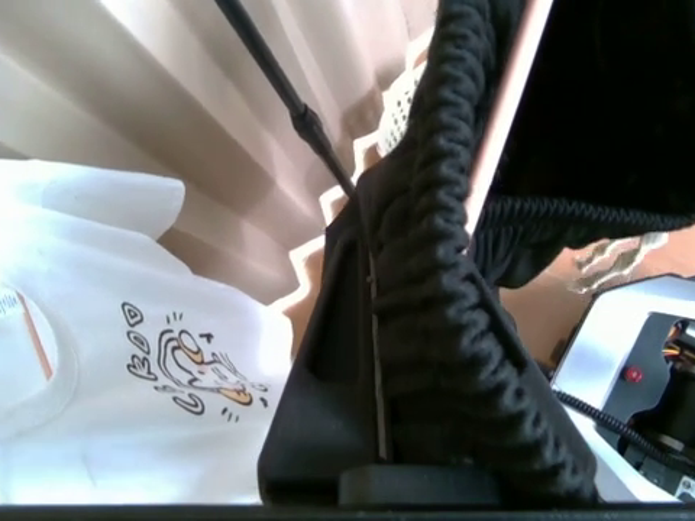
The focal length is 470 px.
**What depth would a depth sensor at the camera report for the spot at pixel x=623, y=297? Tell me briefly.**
About 36.1 in from the camera.

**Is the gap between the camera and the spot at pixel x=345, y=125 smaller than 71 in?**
yes

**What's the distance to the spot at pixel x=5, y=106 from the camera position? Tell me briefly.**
20.5 in from the camera.

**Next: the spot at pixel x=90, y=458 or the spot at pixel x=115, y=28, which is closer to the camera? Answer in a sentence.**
The spot at pixel x=90, y=458 is closest.

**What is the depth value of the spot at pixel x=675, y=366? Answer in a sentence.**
Its depth is about 35.5 in.

